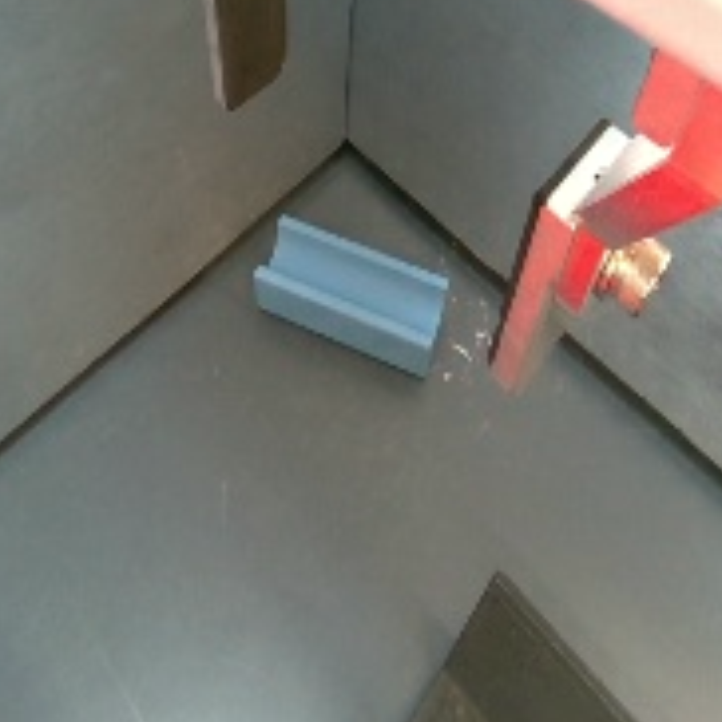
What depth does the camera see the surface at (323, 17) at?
Around 38.5 centimetres.
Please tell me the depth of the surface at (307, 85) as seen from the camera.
Close to 38.2 centimetres.
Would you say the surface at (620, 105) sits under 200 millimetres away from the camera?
Nope.
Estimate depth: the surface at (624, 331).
Maybe 32.7 centimetres.
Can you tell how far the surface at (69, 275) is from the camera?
Somewhere near 31.3 centimetres.
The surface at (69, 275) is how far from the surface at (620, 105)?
The distance is about 29.6 centimetres.
